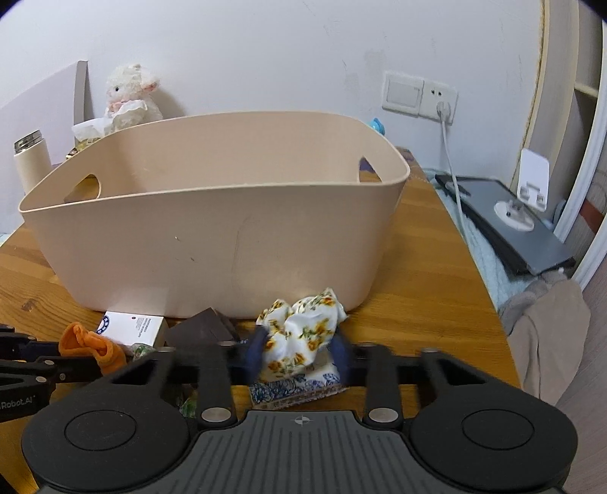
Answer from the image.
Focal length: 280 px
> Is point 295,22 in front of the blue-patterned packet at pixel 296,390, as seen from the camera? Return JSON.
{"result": false}
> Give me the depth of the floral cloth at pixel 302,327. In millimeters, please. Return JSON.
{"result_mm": 126}
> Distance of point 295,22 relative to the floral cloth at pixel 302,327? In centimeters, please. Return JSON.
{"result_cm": 61.1}
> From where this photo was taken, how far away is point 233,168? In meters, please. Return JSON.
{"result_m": 0.318}
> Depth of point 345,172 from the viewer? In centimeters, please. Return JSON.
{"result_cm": 29.7}
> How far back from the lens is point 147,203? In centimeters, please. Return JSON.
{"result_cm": 12.7}
